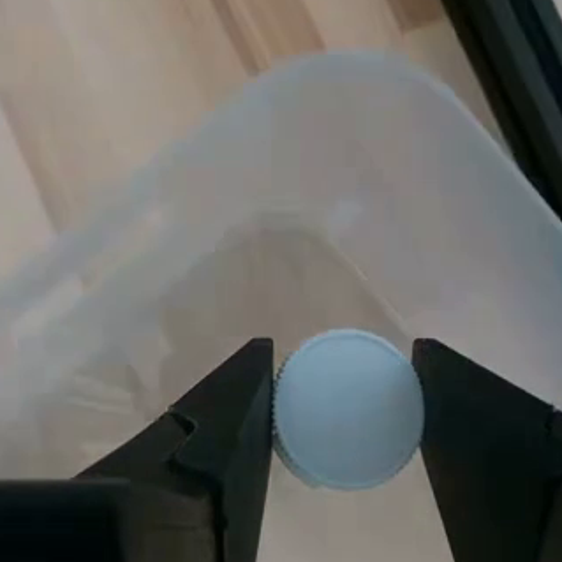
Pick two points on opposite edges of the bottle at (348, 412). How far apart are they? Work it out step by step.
Real span: about 2.6 cm
Opposite edges: (348, 330), (348, 488)
Span in the image = 488 - 330 = 158 px
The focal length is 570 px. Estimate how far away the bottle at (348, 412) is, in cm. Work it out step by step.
Depth = focal length * real span / span in the image = 570 * 2.6 / 158 = 9.4 cm
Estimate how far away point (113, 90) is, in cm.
16.3
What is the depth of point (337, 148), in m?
0.170
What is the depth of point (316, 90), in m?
0.170
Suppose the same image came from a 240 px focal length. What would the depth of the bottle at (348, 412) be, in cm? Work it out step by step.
Depth = focal length * real span / span in the image = 240 * 2.6 / 158 = 3.9 cm
